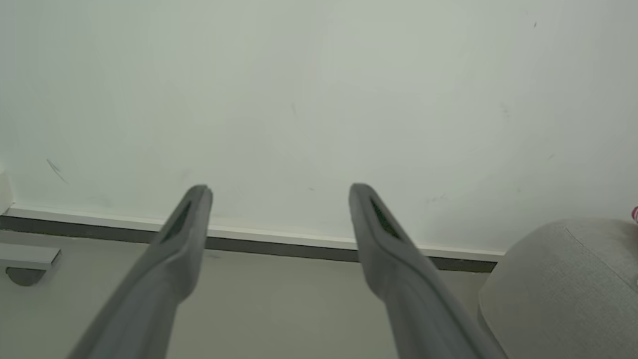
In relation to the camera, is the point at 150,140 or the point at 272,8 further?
the point at 150,140

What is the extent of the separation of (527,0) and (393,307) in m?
0.742

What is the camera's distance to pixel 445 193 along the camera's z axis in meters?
0.833

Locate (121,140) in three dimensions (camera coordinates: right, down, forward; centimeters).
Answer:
(-39.5, -7.9, 63.6)

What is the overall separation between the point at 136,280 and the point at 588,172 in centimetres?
103.6

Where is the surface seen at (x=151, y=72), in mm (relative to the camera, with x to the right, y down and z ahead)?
(-304, -195, 581)

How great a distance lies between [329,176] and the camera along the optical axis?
29.89 inches

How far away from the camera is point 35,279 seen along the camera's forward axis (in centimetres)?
60.0

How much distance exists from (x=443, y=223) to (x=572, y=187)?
0.313m

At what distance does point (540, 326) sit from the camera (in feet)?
1.879

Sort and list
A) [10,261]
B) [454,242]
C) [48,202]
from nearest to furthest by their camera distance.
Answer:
[10,261], [48,202], [454,242]

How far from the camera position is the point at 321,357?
0.652m

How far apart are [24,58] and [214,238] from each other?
52.3 cm

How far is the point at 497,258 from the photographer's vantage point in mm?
955

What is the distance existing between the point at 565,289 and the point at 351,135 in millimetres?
423

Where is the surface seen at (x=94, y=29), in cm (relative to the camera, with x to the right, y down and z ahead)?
(-38.4, -25.8, 52.7)

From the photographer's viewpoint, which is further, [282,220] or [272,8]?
[282,220]

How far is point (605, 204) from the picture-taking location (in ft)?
3.044

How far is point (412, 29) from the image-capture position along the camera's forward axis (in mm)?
626

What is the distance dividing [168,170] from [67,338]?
13.97 inches

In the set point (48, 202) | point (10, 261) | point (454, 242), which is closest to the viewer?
point (10, 261)

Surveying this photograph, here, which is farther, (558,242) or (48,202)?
(48,202)

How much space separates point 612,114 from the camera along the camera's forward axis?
0.787 meters
